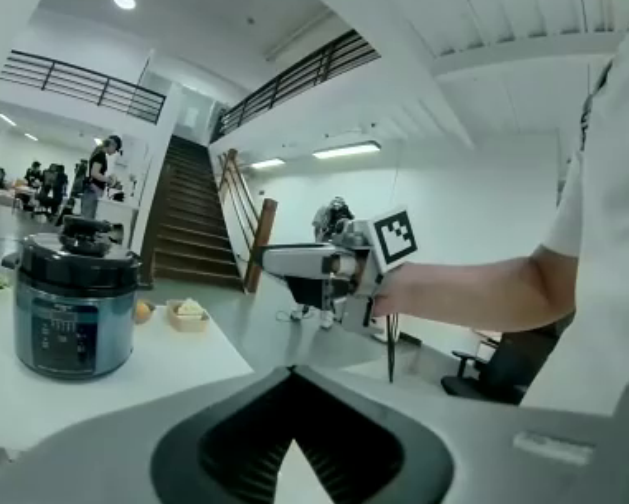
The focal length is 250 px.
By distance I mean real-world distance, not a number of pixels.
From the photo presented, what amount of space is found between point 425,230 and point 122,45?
7479mm

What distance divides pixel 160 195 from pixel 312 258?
269.2 cm

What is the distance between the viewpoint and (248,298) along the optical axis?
9.930 ft

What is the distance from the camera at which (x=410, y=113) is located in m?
2.663

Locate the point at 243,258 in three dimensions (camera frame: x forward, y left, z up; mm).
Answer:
(3584, 1048, -100)

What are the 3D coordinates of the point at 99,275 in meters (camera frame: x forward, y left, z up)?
(0.323, 0.352, -0.040)

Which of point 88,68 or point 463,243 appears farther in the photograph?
point 88,68

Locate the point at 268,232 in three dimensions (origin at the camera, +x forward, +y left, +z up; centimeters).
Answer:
(331.1, 62.1, 27.0)

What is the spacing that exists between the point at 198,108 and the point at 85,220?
22.208 ft

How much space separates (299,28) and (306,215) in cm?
455.6

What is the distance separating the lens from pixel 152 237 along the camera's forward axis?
2.313 metres

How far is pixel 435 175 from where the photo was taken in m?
2.989

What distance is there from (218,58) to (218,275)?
18.556 ft

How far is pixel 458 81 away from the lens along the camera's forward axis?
1.863 metres

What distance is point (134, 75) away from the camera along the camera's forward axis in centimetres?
426.6

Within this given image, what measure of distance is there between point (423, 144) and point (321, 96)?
4.931 ft

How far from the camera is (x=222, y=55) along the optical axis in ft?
16.549

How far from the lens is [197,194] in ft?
13.440

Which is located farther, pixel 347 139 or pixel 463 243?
pixel 347 139

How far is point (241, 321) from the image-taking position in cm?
227.6

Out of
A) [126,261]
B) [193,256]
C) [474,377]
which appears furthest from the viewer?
[193,256]

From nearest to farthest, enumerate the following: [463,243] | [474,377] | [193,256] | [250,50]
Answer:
[474,377] → [463,243] → [193,256] → [250,50]
